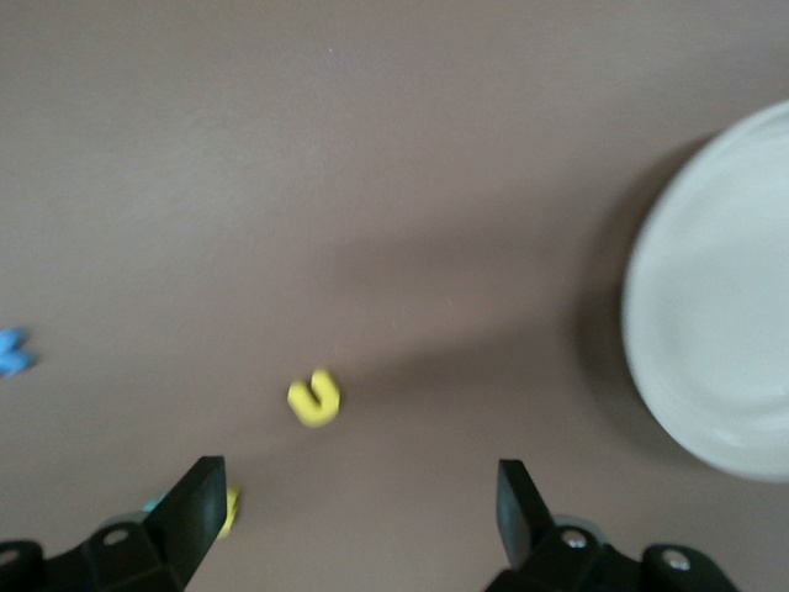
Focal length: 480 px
Along the gripper frame's vertical axis, how far is the beige plate at [715, 308] from where the gripper points?
Answer:
Up: 0.042 m.
How far must the end effector move forward until its tips are level with the beige plate at [715, 308]?
Answer:
About 0.099 m.
can u tell if the beige plate at [715, 308] is left or right of gripper
Answer:
Right.
